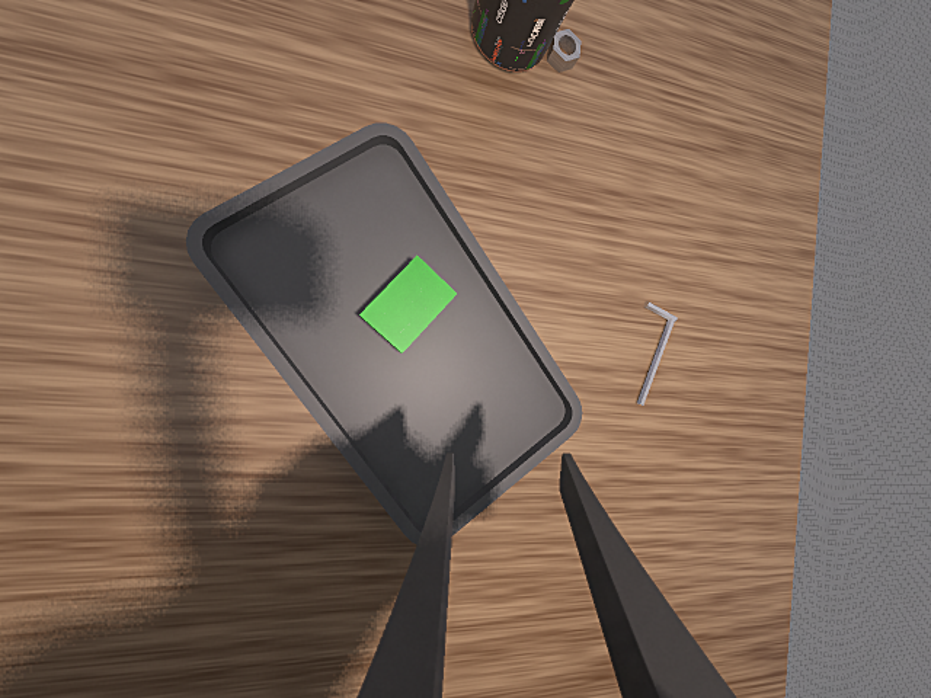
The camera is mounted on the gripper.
**Question:** In the end effector frame, what up/down move lines me up with the nut seen at (568, 45)? (Unit: millimeters)
**Answer:** 195 millimeters up

**Question:** how far the block seen at (408, 304) from gripper fingers
(Unit: millimeters)
**Answer:** 107 millimeters

**Question:** gripper to the spot at pixel (517, 80) move?? left right up down fwd back
(Unit: millimeters)
**Answer:** 16 millimeters to the right, 171 millimeters up, 181 millimeters forward

